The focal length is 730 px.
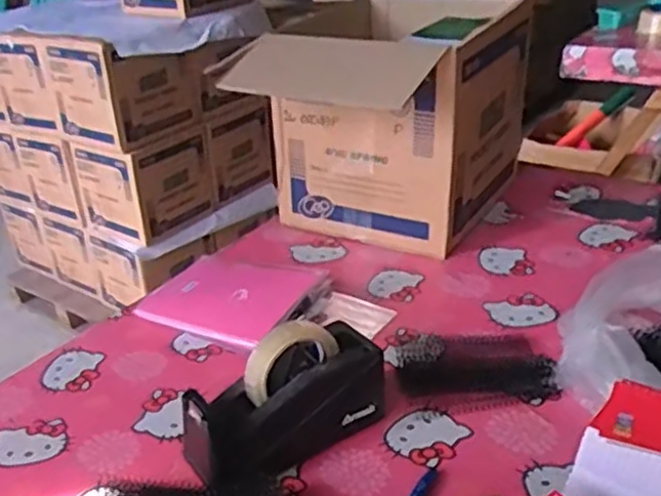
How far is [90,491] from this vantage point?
0.68 m

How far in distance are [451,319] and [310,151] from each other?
0.35m

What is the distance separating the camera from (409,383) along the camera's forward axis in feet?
2.72

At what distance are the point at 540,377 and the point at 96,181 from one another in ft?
6.18

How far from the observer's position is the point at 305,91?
1.11m

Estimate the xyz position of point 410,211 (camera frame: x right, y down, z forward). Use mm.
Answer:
(115, -51, 1088)

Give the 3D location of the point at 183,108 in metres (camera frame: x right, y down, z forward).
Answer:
(-0.480, -0.451, 2.382)

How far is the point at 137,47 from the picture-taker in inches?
86.32

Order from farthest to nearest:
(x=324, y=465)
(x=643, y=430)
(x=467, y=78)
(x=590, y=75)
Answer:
(x=590, y=75)
(x=467, y=78)
(x=324, y=465)
(x=643, y=430)

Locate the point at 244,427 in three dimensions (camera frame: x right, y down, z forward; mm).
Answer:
(-83, 172, 678)

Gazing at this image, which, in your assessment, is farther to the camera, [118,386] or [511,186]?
[511,186]

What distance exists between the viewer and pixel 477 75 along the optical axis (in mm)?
1053

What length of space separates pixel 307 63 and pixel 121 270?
1527mm

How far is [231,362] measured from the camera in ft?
2.86

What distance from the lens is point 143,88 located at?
2227 millimetres

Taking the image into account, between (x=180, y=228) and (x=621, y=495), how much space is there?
2.03 meters

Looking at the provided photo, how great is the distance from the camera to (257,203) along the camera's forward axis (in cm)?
269.5

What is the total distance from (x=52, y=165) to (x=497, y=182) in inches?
67.80

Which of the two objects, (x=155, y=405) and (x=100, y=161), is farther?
(x=100, y=161)

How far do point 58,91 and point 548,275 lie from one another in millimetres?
1873

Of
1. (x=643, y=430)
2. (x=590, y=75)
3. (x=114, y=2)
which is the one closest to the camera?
(x=643, y=430)

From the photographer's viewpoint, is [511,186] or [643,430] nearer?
[643,430]

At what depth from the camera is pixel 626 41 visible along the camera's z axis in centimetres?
236.9
